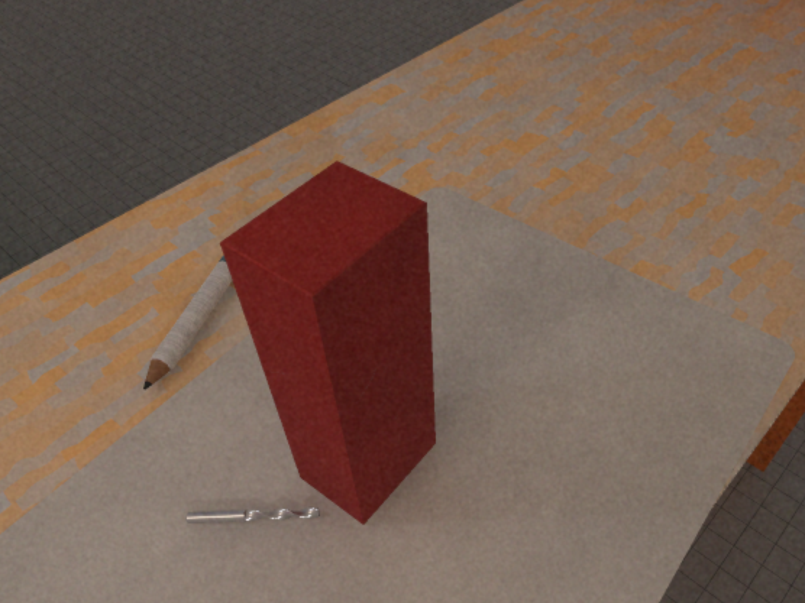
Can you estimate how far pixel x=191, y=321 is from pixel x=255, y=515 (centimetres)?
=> 17
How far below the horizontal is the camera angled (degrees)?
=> 46
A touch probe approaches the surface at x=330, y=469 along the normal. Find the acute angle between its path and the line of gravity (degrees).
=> 90
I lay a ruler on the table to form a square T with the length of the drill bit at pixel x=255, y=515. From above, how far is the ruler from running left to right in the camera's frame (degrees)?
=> 87
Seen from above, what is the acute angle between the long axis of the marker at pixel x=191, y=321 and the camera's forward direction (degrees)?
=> 21
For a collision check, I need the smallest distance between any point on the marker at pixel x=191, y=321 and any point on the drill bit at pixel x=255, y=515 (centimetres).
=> 10
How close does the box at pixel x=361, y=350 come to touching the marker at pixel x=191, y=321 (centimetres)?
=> 13
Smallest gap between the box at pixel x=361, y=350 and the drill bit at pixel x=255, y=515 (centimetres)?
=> 1
